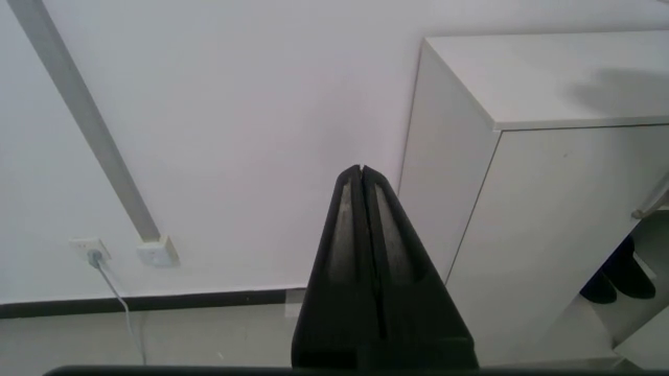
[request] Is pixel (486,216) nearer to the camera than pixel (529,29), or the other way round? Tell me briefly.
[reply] Pixel (486,216) is the nearer one.
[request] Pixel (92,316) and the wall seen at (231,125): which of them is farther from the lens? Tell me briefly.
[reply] Pixel (92,316), it's more distant.
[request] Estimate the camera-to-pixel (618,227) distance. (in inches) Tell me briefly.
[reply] Somewhere near 18.0 inches.
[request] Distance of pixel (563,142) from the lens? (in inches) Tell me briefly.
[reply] It's 13.6 inches away.
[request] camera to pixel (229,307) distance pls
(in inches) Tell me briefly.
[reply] Estimated at 40.7 inches.
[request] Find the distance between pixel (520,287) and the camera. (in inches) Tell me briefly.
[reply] Around 21.3 inches.
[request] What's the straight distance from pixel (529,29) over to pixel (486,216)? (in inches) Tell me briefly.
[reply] Close to 13.9 inches.
